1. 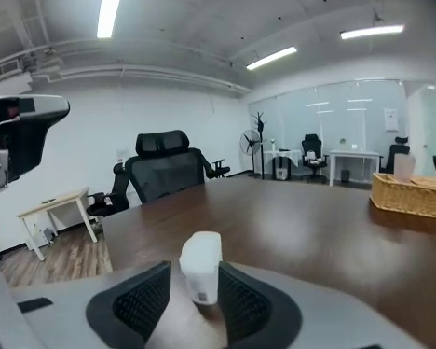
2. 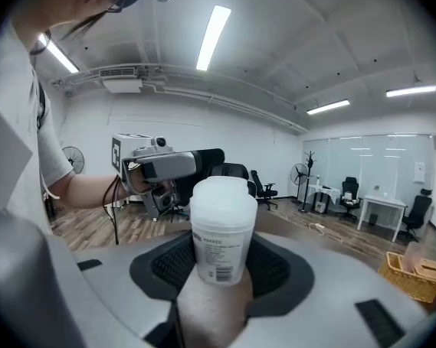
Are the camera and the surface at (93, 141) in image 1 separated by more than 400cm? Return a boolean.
false

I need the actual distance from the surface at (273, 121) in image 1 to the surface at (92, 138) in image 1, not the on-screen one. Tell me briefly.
~444cm

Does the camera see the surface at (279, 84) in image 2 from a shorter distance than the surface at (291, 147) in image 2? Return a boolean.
true

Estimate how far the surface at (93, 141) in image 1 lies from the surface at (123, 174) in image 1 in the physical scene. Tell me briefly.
About 103cm apart.

